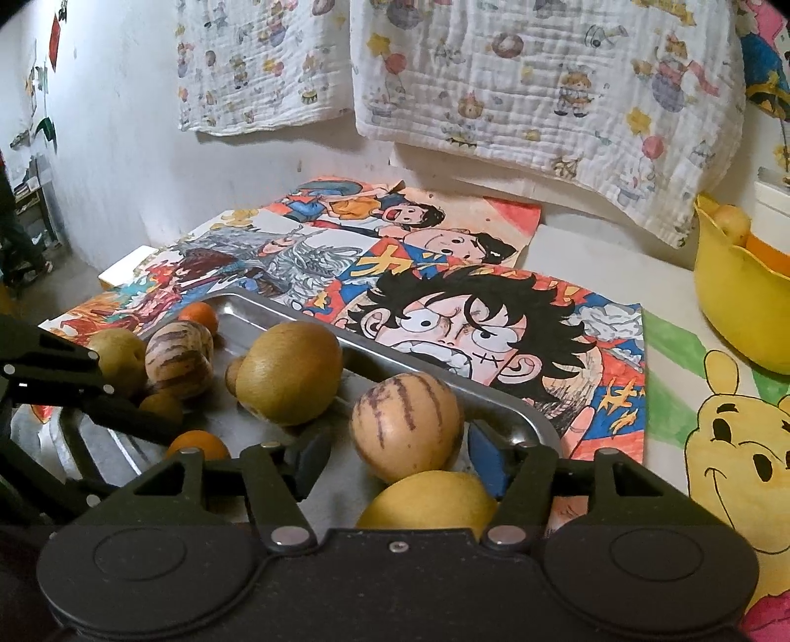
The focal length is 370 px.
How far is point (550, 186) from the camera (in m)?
0.392
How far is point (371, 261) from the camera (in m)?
0.349
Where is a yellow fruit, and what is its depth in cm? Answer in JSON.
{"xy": [292, 369], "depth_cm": 17.8}
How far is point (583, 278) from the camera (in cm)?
33.1
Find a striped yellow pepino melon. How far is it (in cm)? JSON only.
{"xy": [179, 353], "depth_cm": 19.3}
